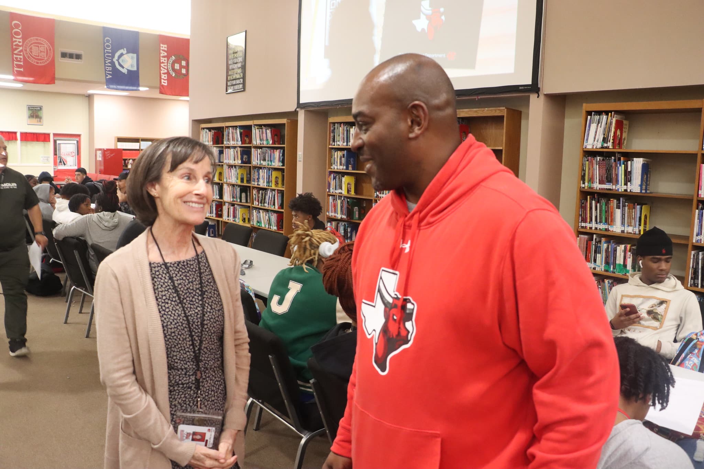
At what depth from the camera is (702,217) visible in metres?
3.77

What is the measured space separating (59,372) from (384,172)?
149 inches

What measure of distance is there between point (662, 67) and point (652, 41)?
0.71 feet

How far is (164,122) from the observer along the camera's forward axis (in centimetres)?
1600

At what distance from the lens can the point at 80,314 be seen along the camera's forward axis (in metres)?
5.32

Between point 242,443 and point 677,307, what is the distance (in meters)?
2.48

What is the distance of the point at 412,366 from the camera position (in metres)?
0.97

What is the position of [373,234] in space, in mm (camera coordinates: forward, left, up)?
(1228, -49, 0)

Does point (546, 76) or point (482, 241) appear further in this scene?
point (546, 76)

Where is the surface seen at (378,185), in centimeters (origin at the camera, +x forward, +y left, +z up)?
(106, -5, 10)

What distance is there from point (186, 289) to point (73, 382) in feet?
9.42

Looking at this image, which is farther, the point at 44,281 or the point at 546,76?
the point at 44,281

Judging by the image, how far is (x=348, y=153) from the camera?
6574mm

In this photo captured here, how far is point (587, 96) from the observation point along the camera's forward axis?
179 inches

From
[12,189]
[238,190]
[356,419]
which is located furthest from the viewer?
[238,190]

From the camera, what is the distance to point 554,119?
4684 mm

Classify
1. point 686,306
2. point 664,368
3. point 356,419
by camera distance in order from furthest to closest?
point 686,306 → point 664,368 → point 356,419

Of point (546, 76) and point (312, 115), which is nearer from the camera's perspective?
point (546, 76)

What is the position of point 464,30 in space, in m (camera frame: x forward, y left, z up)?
(4.91, -1.05, 1.91)

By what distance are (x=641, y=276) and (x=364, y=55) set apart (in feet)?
13.2

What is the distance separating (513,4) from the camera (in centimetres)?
457

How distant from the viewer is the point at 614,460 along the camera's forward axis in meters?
1.36

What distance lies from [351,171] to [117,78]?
715 centimetres
